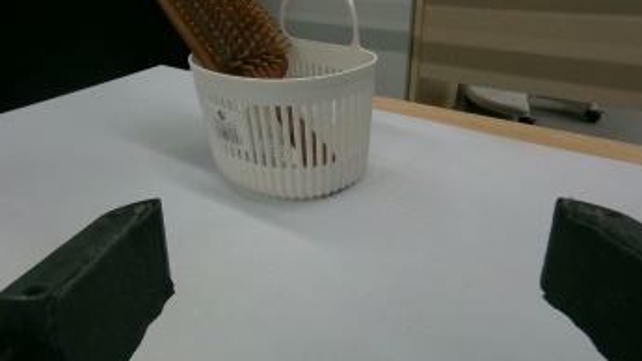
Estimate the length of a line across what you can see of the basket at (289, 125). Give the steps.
Actual span ≈ 13.6 cm
Edge pixels: (204, 112), (373, 69)
Span in the image = √((373 − 204)² + (112 − 69)²) = 174 px
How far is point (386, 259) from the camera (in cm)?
26.7
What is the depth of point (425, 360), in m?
0.20
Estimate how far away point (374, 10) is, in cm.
148.1
